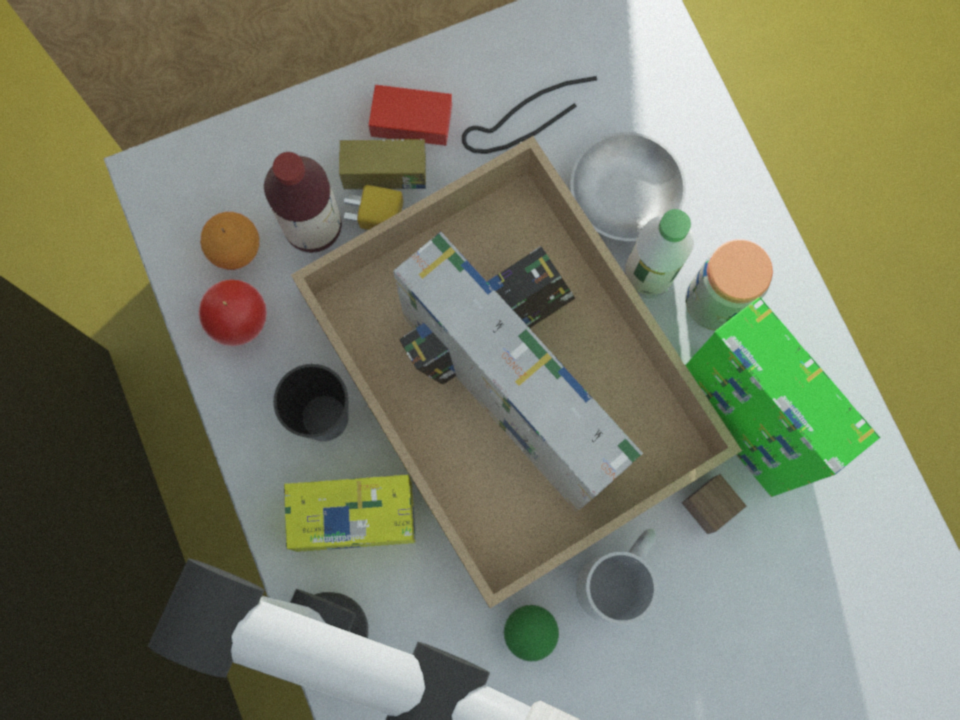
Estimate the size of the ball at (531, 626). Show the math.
Real size ~ 5.5 cm
Edges: (531, 605), (531, 661)
Size in pixels = 661 - 605 = 56 px
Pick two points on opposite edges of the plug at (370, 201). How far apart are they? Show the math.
Real size ~ 4.3 cm
Edges: (363, 188), (382, 221)
Size in pixels = sqrt((382 - 363)**2 + (221 - 188)**2) = 38 px
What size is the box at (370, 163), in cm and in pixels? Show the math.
Real size ~ 9.4 cm
Edges: (339, 163), (425, 163)
Size in pixels = 425 - 339 = 86 px
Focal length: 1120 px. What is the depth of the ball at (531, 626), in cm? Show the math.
Depth = focal length * real size / size in pixels = 1120 * 5.5 / 56 = 110.0 cm
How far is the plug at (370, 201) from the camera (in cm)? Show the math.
Depth = focal length * real size / size in pixels = 1120 * 4.3 / 38 = 126.7 cm
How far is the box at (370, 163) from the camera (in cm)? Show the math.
Depth = focal length * real size / size in pixels = 1120 * 9.4 / 86 = 122.4 cm
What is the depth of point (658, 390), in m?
1.224
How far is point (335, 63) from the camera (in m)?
1.542
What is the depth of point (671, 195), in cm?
126.0
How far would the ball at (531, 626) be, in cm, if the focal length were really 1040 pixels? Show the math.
Depth = focal length * real size / size in pixels = 1040 * 5.5 / 56 = 102.1 cm
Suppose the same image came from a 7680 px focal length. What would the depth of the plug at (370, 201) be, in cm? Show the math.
Depth = focal length * real size / size in pixels = 7680 * 4.3 / 38 = 869.1 cm
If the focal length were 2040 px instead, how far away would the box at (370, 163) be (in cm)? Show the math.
Depth = focal length * real size / size in pixels = 2040 * 9.4 / 86 = 223.0 cm
